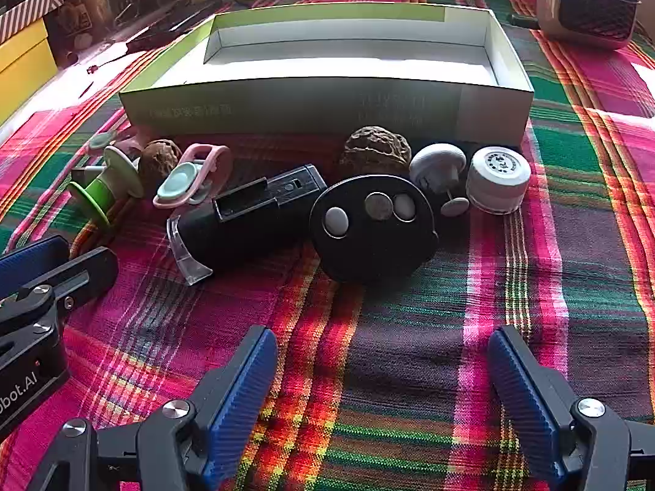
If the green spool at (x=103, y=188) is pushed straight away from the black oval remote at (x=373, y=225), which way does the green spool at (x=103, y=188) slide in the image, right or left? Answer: left
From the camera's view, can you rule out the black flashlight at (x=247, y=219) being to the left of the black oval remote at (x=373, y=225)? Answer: no
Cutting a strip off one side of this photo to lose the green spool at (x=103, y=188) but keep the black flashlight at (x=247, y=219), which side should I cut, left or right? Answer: left
